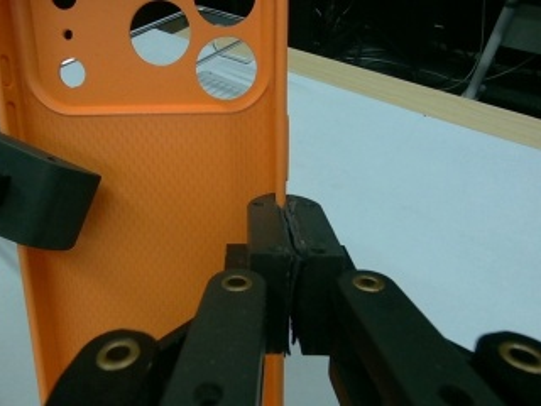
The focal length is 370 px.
In the actual world, pixel (27, 369) is how far from pixel (530, 142)?
Answer:
45.9 centimeters
How far is pixel (205, 269) from me, looking through this camera?
Answer:
10.7 centimeters
Give the depth of pixel (301, 85) relative to the camera.
Answer:
41.4 centimeters
Is pixel (450, 168) more than 40 centimeters from where the picture was taken?
Answer:
no
